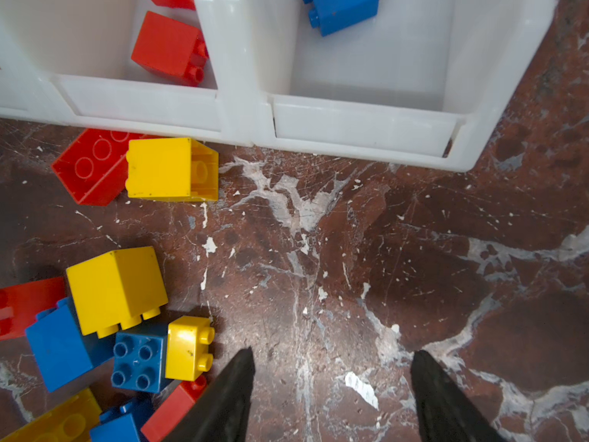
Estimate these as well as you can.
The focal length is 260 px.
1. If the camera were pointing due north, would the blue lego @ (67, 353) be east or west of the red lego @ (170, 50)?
west
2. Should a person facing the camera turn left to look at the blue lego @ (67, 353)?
no
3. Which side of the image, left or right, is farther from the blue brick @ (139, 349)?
right
